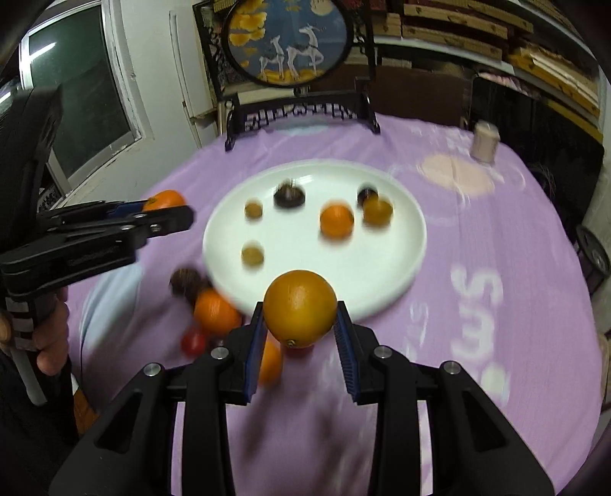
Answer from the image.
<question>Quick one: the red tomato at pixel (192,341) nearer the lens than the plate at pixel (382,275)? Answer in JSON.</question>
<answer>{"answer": true}</answer>
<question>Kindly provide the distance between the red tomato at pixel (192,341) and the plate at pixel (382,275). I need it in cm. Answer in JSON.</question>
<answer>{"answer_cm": 19.1}</answer>
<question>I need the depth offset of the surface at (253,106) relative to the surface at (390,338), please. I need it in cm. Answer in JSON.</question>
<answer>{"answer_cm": 32.4}</answer>
